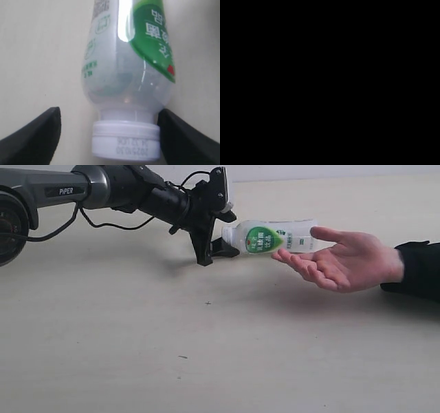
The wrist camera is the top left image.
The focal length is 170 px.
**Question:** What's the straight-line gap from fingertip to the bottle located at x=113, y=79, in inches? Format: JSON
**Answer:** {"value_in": 1.6}

